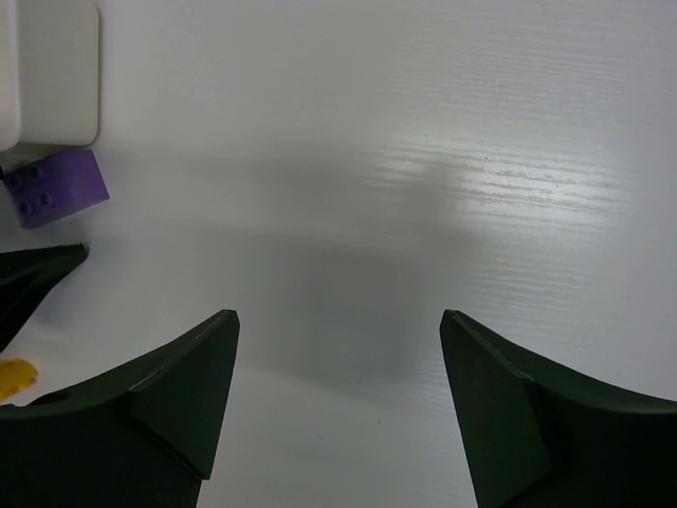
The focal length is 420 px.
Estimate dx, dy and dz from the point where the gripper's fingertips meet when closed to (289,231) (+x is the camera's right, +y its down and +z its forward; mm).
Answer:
(-30, -37, 90)

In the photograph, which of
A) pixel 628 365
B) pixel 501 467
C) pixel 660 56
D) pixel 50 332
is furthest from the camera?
pixel 50 332

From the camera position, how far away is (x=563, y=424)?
68 millimetres

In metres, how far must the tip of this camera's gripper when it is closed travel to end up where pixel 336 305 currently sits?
0.09

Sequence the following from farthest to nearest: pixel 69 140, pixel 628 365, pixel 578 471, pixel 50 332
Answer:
pixel 50 332 > pixel 69 140 > pixel 628 365 > pixel 578 471

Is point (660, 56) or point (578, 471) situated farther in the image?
point (660, 56)

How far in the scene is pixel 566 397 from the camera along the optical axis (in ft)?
0.23

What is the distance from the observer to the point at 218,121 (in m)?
0.24

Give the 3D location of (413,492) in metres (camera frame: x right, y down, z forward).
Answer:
(0.040, 0.141, 0.250)

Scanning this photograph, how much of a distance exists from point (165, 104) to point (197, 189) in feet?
0.17

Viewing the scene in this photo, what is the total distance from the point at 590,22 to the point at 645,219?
0.10 metres

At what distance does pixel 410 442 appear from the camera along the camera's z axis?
0.24 m

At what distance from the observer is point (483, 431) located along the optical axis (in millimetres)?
106

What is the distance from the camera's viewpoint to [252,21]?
0.736ft

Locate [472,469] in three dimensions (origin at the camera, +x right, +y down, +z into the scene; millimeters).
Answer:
(36, 59, 117)

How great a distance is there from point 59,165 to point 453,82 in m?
0.23

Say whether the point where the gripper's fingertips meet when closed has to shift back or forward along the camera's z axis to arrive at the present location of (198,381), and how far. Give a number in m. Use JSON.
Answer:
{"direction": "back", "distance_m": 0.042}

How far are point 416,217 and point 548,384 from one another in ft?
0.49

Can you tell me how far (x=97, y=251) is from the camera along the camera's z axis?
0.874 feet

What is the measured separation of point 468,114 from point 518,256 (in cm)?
7.7

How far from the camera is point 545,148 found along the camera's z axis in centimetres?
20.5

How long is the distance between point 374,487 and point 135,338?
0.18m

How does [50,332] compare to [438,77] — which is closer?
[438,77]

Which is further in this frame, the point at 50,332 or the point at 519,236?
the point at 50,332

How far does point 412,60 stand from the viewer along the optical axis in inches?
8.32

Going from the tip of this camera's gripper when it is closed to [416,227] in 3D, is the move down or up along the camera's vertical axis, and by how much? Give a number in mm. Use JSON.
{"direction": "up", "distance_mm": 39}

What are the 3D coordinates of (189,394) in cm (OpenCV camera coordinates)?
(-3.8, 3.3, 10.1)
